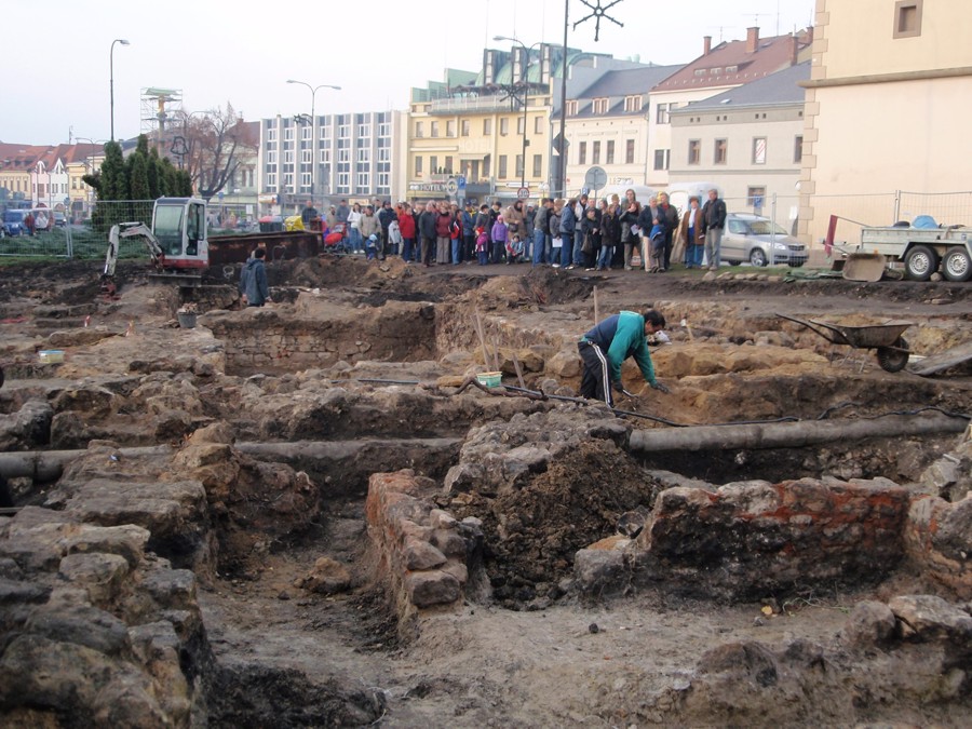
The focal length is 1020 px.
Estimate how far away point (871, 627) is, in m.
4.984
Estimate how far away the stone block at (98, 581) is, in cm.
453.5
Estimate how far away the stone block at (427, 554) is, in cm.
597.3
